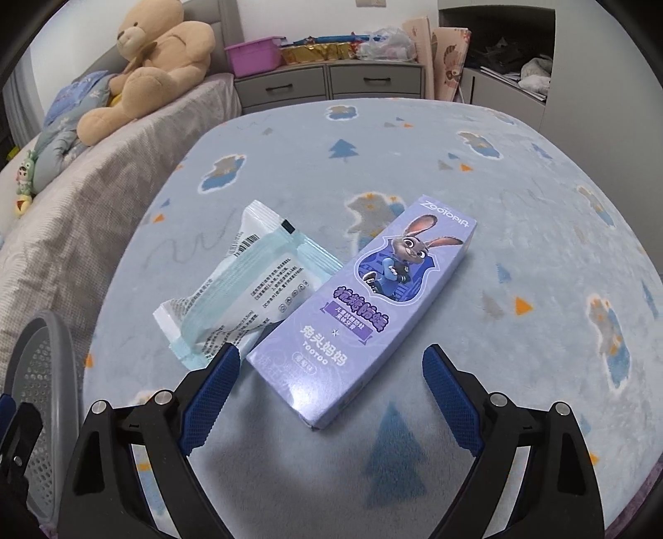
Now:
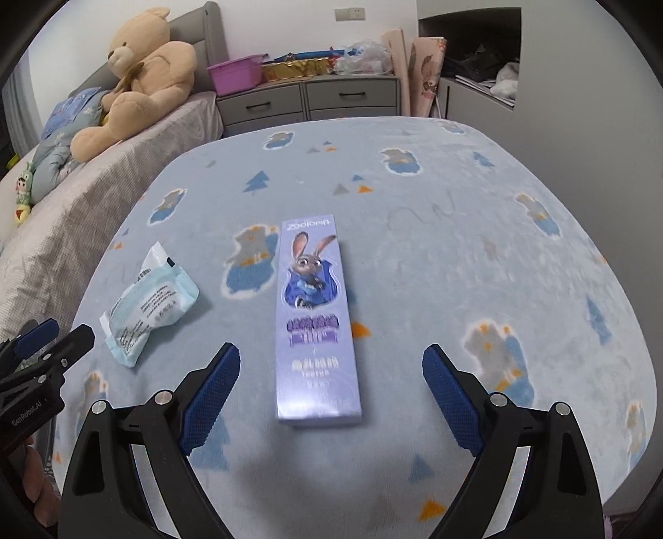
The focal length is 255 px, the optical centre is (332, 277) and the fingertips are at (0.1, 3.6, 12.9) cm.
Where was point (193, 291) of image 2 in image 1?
[331, 266]
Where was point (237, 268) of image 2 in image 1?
[367, 239]
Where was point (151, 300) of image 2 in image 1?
[270, 281]
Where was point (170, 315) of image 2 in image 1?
[299, 301]
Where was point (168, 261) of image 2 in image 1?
[284, 224]
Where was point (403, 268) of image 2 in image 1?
[533, 247]
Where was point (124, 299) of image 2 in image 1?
[218, 281]
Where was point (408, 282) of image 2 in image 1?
[540, 260]
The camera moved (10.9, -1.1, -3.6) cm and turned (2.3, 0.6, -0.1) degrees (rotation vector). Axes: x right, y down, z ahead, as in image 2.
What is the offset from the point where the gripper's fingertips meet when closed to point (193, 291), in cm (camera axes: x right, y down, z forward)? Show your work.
Same point in image 1: (331, 266)
Lens distortion: too large to triangulate
Depth ≈ 18.4 cm
Right of the camera ≈ -11.2 cm
Down from the camera ≈ 1.1 cm
From the fingertips = (right, down, depth) − fingertips = (-11.2, 1.1, 18.4) − (0.1, 3.6, 12.9) = (-11.3, -2.5, 5.5) cm
Between the fingers? no
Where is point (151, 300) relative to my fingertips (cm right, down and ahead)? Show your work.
Same point in image 1: (270, 281)
Lens distortion: too large to triangulate
Depth ≈ 16.2 cm
Right of the camera ≈ -14.1 cm
Down from the camera ≈ 1.8 cm
From the fingertips = (right, down, depth) − fingertips = (-14.1, 1.8, 16.2) − (0.1, 3.6, 12.9) = (-14.2, -1.8, 3.3) cm
Between the fingers? no
